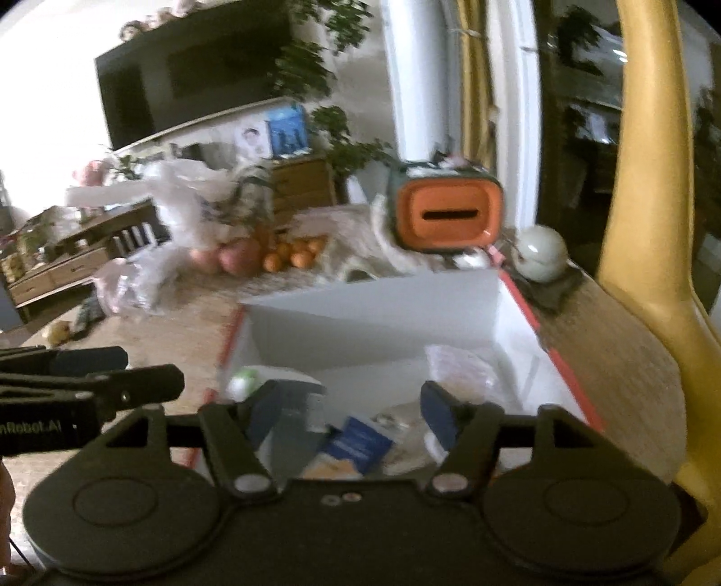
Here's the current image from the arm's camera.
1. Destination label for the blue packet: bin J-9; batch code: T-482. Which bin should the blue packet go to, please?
Bin J-9.
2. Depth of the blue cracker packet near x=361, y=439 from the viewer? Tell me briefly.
That's 0.25m.
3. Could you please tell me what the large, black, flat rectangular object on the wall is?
It is a television.
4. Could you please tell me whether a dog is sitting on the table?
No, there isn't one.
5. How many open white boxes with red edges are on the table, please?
There is one open white box with red edges.
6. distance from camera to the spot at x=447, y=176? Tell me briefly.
I'd estimate 0.50m.
